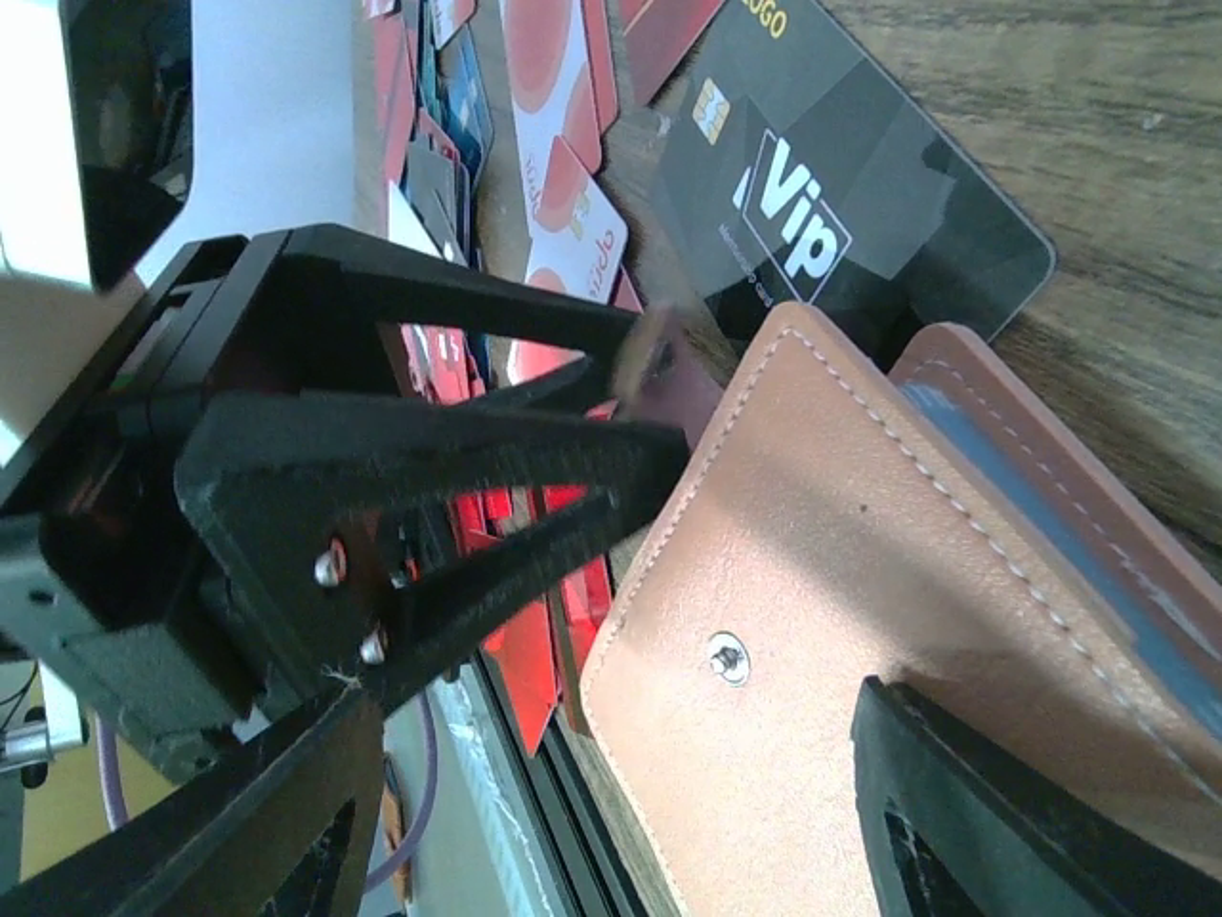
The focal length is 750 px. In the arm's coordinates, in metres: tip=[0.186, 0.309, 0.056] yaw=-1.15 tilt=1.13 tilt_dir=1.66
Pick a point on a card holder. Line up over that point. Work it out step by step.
Card holder: pixel (821, 574)
Going straight down, the gripper lands at: (787, 687)
Gap right in the image ~ 0.006 m
Gap up in the image ~ 0.018 m
Image right, in the arm's axes = (cos(yaw), sin(yaw)) = (cos(-1.15), sin(-1.15)) = (0.408, -0.913)
Image up, in the arm's axes = (-sin(yaw), cos(yaw)) = (0.913, 0.408)
Move = gap right * image right + gap up * image up = 0.006 * (0.408, -0.913) + 0.018 * (0.913, 0.408) = (0.019, 0.002) m
Goal = tip + move = (0.186, 0.309) + (0.019, 0.002) = (0.205, 0.311) m
Length of the move = sqrt(0.019**2 + 0.002**2) = 0.019 m
Lined up before moving (within 0.02 m)? 0.019 < 0.02, so yes
